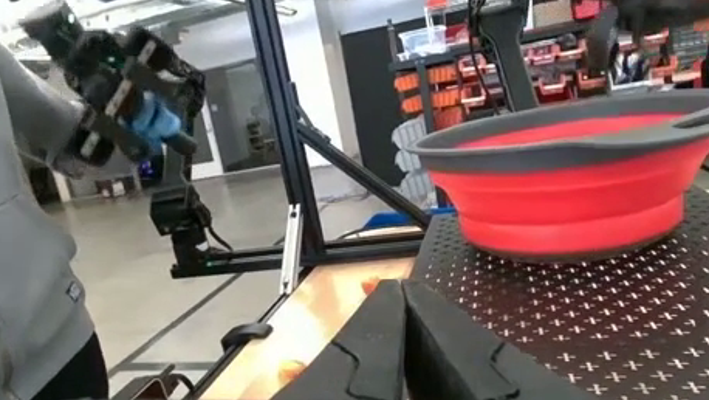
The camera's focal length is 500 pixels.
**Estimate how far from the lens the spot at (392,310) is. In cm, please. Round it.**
Approximately 8 centimeters.

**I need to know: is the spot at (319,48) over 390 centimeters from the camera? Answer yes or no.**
yes

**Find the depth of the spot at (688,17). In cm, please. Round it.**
Close to 46 centimeters.

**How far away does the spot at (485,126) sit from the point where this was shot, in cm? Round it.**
Looks like 48 centimeters.

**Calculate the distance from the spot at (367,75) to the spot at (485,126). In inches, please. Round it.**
The distance is about 191 inches.

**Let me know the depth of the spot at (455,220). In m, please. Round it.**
It's 0.48 meters away.

